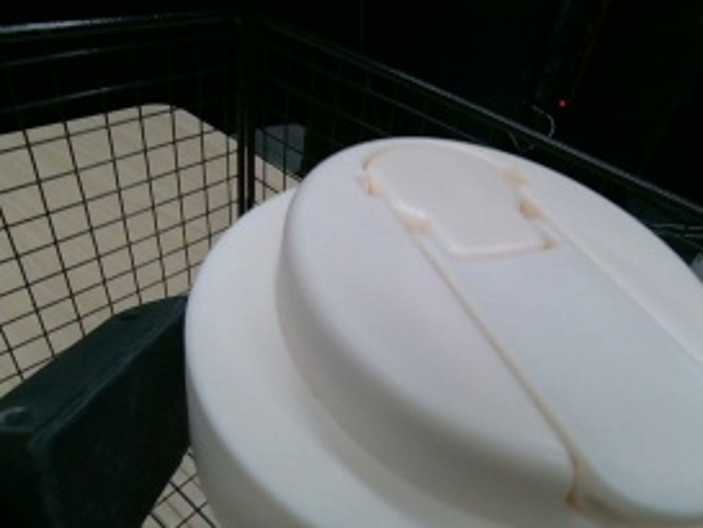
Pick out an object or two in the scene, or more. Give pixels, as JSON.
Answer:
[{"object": "white lid", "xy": [477, 354]}]

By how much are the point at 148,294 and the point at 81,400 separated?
28.4cm

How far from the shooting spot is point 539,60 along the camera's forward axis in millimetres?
1434

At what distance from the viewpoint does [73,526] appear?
6.3 centimetres

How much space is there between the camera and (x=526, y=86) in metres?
1.416

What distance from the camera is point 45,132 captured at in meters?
0.462

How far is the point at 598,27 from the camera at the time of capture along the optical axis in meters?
1.378

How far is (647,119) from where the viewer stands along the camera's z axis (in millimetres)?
1327

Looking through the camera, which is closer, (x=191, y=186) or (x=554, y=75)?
(x=191, y=186)

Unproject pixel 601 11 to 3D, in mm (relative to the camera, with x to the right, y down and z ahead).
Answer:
(630, -637, 1364)

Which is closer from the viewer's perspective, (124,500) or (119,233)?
(124,500)

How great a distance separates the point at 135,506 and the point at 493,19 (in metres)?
1.460

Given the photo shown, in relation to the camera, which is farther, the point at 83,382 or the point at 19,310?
the point at 19,310

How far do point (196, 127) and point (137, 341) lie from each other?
45.9 cm

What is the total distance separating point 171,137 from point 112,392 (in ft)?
1.464

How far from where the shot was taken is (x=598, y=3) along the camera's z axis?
135.9cm

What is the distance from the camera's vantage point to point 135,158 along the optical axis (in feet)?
1.497

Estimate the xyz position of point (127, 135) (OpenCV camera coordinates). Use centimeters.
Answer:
(-18.0, -10.5, 47.5)
